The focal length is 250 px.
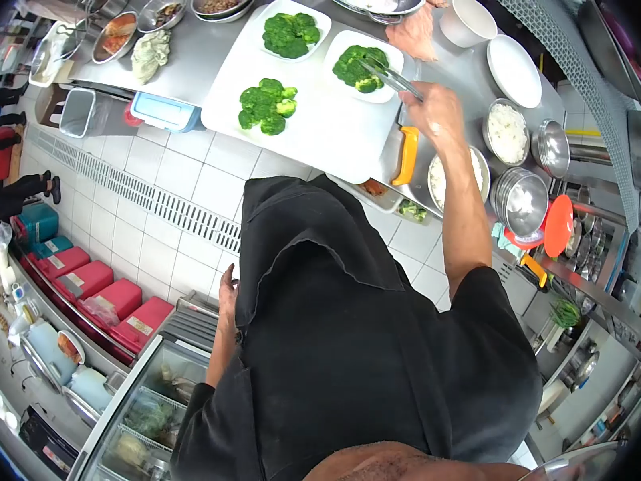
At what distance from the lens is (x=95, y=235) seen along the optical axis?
53.16 inches

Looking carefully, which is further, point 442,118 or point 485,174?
point 485,174

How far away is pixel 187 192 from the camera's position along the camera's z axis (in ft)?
4.38

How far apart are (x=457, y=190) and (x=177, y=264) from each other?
1.69 metres

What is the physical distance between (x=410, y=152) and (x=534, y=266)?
56.4cm

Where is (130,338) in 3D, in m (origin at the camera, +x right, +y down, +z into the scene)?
(-1.116, 0.584, 1.047)

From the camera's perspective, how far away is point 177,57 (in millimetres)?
416

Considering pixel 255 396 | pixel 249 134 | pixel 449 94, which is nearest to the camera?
pixel 255 396

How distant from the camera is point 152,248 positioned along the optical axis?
1436 millimetres

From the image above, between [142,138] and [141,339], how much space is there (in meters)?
1.28

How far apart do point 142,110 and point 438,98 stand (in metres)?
1.16

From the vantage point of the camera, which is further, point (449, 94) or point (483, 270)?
point (483, 270)

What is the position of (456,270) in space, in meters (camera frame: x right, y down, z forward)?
(0.219, 0.048, 0.350)

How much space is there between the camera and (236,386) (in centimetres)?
21.0

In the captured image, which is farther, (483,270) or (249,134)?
(249,134)

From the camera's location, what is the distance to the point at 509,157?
455 mm

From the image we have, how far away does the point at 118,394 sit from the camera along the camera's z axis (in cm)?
61.8

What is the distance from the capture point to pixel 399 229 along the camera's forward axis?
149.7 cm

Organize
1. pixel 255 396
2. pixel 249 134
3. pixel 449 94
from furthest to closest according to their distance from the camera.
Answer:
pixel 249 134, pixel 449 94, pixel 255 396

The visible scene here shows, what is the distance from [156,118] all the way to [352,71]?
2.933ft

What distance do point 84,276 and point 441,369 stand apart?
2111 mm

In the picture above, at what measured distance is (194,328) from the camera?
1236mm

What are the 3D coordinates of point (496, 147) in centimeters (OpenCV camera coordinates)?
(42.4, -22.0, 44.7)
